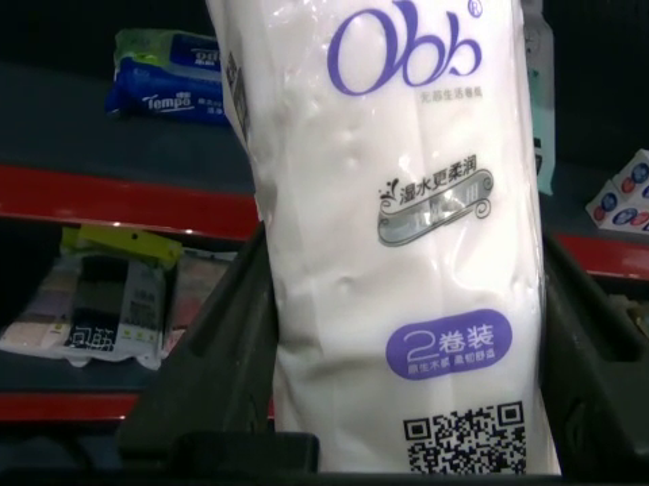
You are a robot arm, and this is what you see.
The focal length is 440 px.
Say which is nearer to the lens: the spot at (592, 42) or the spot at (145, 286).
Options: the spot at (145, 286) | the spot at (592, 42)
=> the spot at (592, 42)
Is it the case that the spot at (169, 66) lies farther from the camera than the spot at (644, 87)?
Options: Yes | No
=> No
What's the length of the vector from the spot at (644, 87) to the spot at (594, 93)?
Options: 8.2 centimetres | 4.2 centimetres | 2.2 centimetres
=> 8.2 centimetres
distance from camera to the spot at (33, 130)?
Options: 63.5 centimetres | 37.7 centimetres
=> 37.7 centimetres
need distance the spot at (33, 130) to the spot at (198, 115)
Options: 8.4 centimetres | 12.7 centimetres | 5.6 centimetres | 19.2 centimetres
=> 12.7 centimetres
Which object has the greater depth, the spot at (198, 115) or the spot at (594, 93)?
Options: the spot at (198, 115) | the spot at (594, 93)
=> the spot at (594, 93)
